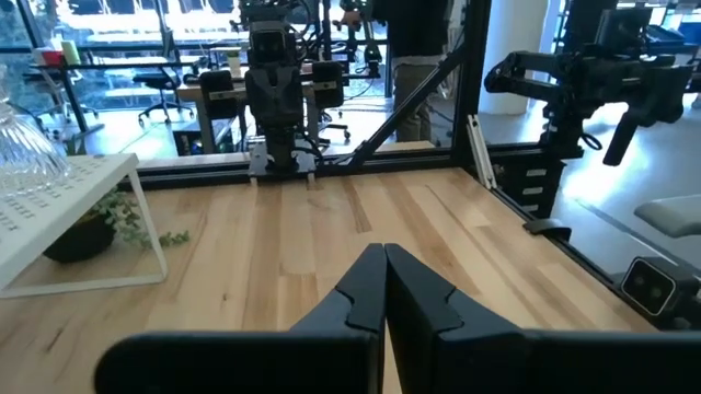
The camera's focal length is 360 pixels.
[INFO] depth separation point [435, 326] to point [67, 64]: 335.2 centimeters
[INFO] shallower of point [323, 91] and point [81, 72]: point [323, 91]
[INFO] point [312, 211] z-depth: 57.8 centimeters
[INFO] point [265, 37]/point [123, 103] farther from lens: point [123, 103]
